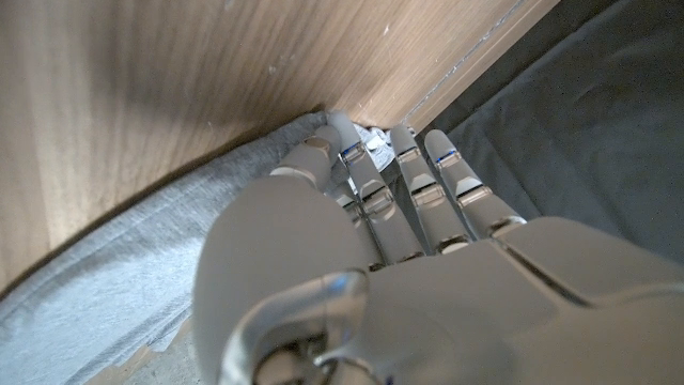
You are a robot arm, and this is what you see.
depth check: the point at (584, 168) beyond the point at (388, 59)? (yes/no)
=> Yes.
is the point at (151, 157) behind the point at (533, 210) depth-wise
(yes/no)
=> No.
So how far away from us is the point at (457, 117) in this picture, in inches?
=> 21.5 inches.
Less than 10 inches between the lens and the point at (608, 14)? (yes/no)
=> No.
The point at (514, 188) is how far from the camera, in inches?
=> 20.4 inches.
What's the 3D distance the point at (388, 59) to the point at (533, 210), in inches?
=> 20.7 inches.
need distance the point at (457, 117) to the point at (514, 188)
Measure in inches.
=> 7.5 inches.
